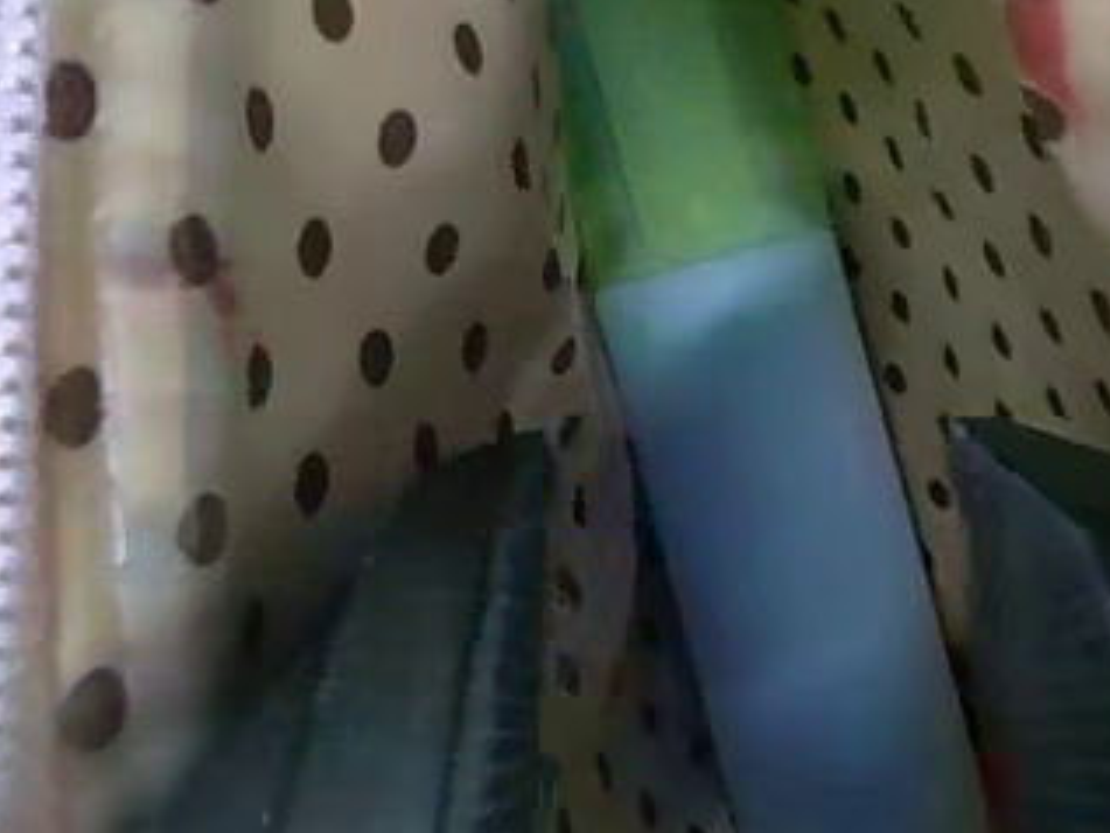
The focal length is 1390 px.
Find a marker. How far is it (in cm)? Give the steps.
Pixel: (765, 638)
Edge pixels: (649, 509), (890, 447)
Apparent size = sqrt((890 - 649)^2 + (509 - 447)^2) = 249 px
Real size: about 2.2 cm
Distance = focal length * real size / apparent size = 1390 * 2.2 / 249 = 12.3 cm
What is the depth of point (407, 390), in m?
0.095
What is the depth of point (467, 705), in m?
0.066
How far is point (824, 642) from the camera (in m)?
0.121
